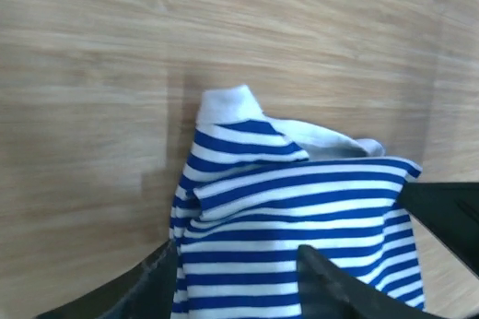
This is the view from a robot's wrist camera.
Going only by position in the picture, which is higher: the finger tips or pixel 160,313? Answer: the finger tips
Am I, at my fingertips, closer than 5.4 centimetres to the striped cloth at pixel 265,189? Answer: yep
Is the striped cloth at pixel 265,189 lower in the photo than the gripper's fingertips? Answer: nope
